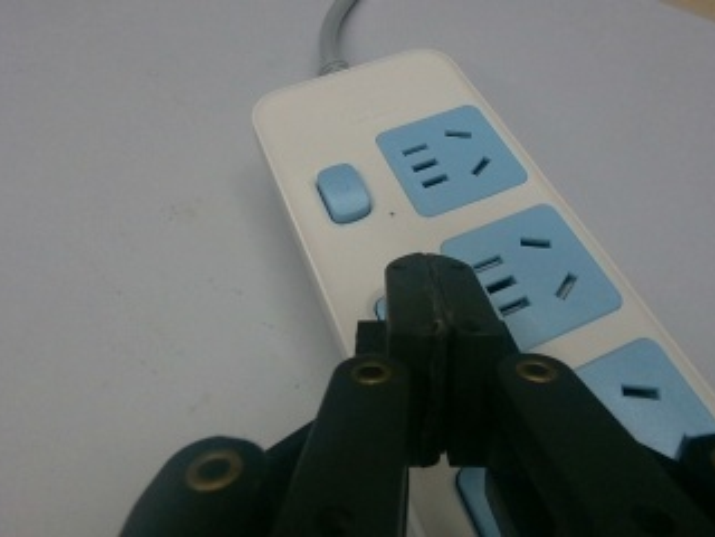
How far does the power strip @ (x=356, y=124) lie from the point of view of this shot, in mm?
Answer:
Roughly 146 mm.
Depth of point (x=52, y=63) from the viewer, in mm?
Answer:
It's roughly 217 mm from the lens.
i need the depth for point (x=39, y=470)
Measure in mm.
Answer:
The depth is 130 mm.
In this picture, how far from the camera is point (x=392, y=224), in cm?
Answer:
I'd say 12.7 cm.
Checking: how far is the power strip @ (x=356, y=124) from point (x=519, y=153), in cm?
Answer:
Straight line: 4.9 cm.
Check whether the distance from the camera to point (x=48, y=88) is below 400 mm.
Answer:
yes
